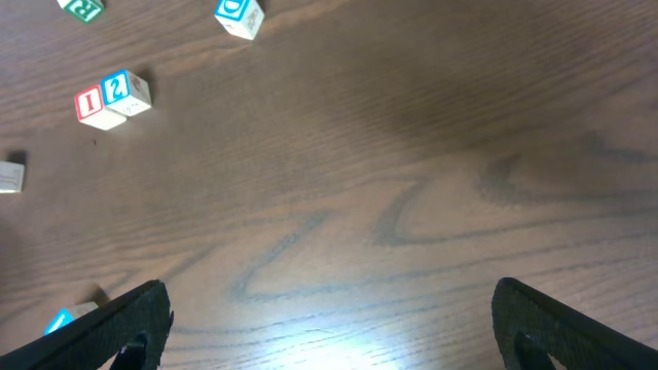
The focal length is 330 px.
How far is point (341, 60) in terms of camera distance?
304 mm

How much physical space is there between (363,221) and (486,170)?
0.348 feet

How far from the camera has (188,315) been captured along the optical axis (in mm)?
299

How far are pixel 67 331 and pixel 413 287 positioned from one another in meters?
0.237

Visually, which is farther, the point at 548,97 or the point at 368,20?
the point at 368,20

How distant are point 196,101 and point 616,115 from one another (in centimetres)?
35.8

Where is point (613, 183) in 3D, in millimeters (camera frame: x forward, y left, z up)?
(243, -211, 0)

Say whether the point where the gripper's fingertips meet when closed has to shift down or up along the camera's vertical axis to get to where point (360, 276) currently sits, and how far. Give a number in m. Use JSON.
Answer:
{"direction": "down", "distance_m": 0.041}

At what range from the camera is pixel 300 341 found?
27.5 cm

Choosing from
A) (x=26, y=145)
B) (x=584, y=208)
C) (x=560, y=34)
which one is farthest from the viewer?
(x=26, y=145)

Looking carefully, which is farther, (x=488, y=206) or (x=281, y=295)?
(x=281, y=295)

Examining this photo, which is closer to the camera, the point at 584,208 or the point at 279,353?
the point at 584,208

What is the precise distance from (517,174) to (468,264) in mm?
80

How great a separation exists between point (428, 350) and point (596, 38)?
27.7 cm

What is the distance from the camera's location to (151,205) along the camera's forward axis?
324 millimetres

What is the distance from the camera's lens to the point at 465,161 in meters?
0.268

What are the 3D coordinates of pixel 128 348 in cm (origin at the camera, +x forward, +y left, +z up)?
(8.2, 4.9, -4.1)

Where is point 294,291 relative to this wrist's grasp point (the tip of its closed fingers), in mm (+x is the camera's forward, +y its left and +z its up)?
(187, 26, -56)

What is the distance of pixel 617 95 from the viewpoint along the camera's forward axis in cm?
25.1

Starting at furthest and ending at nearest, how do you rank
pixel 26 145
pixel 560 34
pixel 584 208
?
pixel 26 145 > pixel 560 34 > pixel 584 208

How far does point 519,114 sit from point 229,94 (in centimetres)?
25.7

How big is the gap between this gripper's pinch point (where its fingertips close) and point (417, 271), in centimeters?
18.7

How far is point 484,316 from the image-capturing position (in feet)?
0.816

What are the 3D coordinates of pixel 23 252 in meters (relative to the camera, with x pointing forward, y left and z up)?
(0.349, 0.320, -0.073)

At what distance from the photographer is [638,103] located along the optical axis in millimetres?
247

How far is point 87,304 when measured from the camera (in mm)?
315

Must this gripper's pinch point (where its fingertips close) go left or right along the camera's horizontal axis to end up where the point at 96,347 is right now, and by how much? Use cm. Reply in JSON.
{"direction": "left", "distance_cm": 4.6}
